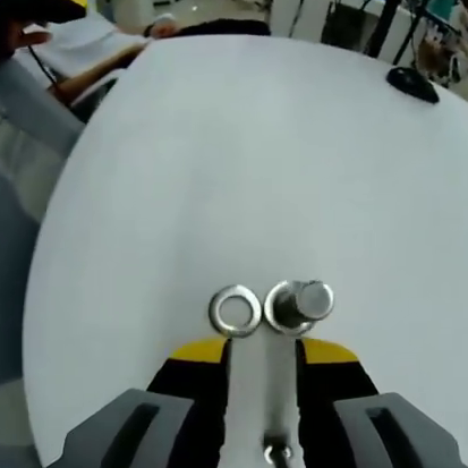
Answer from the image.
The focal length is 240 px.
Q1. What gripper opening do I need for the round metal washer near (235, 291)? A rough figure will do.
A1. around 3 centimeters

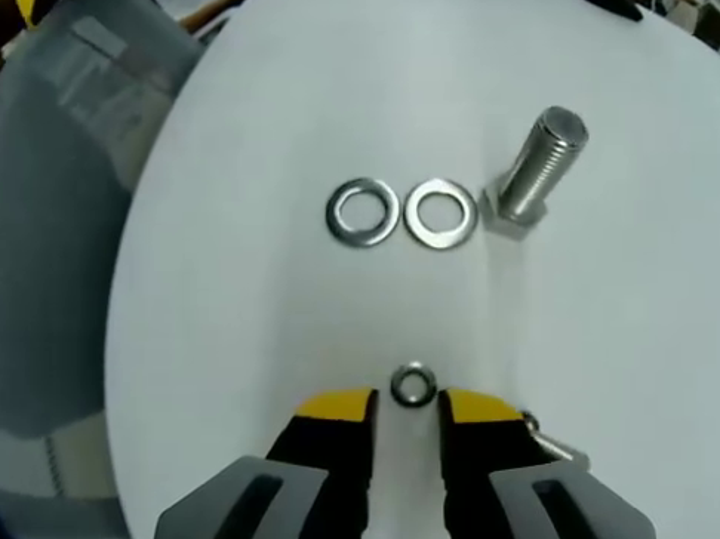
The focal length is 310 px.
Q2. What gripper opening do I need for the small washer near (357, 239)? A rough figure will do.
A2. around 3 centimeters

